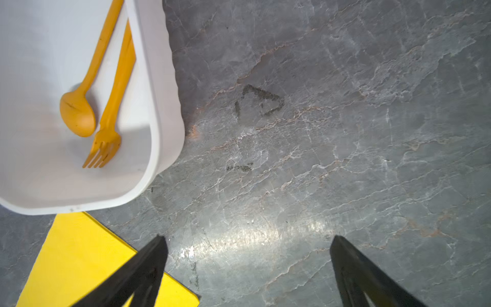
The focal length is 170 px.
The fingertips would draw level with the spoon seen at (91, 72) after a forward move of 13 centimetres.
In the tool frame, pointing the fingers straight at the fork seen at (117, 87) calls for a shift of 13 centimetres left and 6 centimetres up.
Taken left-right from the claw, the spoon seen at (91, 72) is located 16 centimetres left.
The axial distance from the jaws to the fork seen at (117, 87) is 12 centimetres.
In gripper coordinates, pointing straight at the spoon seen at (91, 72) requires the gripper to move up.
